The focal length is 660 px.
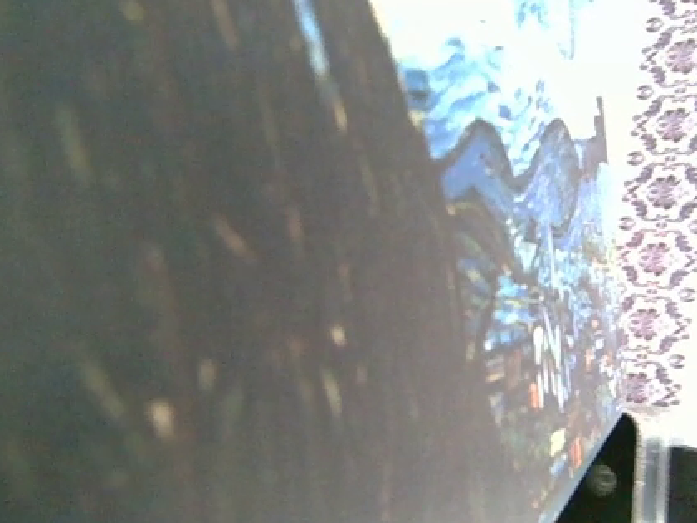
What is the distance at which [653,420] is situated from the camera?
0.614ft

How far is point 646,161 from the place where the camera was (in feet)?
2.058

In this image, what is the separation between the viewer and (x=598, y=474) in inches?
7.56

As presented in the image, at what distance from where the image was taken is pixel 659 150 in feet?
2.046

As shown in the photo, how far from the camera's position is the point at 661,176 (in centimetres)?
62.2

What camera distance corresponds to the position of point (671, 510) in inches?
7.18

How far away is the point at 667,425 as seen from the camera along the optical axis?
18.7 cm

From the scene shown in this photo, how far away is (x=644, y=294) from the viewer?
62.0cm
